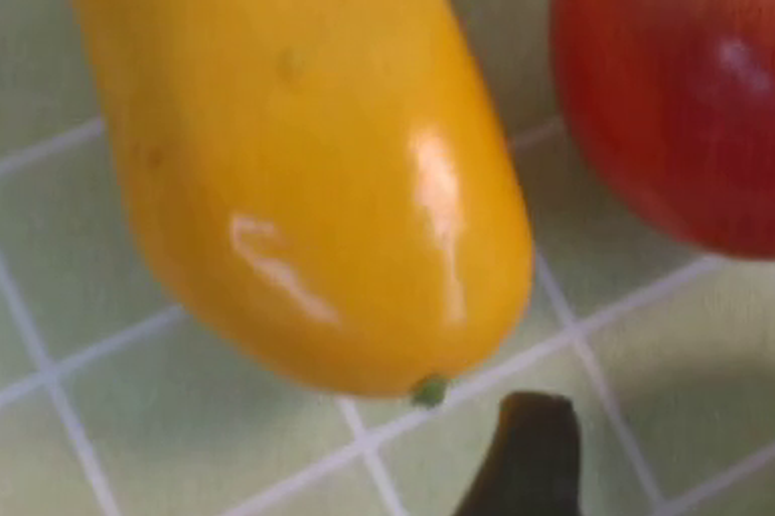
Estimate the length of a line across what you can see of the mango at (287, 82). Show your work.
True size: about 6.3 cm
Opposite edges: (108, 138), (459, 30)
Apparent size = sqrt((459 - 108)^2 + (138 - 30)^2) = 367 px
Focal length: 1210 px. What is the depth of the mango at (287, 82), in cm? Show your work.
Distance from the camera = focal length * true size / apparent size = 1210 * 6.3 / 367 = 20.8 cm
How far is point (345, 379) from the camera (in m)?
0.206
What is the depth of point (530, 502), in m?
0.088
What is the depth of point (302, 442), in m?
0.243
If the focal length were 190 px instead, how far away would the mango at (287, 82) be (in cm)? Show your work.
Distance from the camera = focal length * true size / apparent size = 190 * 6.3 / 367 = 3.3 cm
